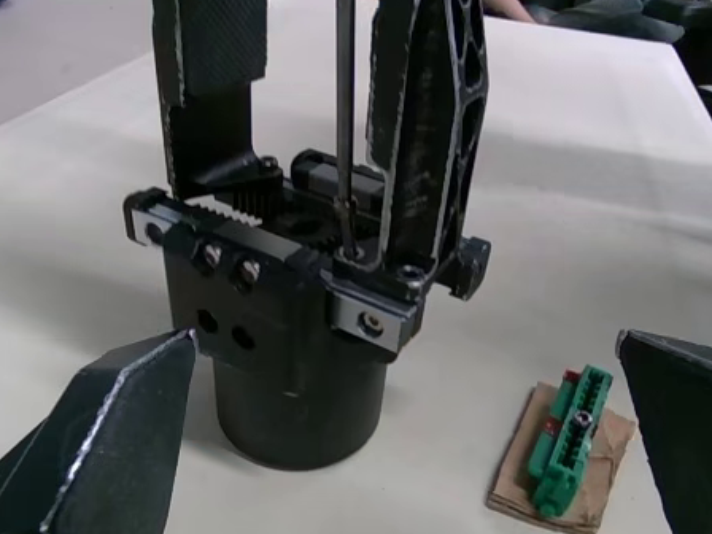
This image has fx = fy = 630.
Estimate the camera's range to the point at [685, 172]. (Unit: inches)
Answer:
around 13.7 in
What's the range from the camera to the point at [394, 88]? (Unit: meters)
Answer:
around 0.109 m
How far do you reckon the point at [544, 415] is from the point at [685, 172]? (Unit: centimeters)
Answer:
around 23.2 cm
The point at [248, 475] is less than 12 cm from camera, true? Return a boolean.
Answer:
false
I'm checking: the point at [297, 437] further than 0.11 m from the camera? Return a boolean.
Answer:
true
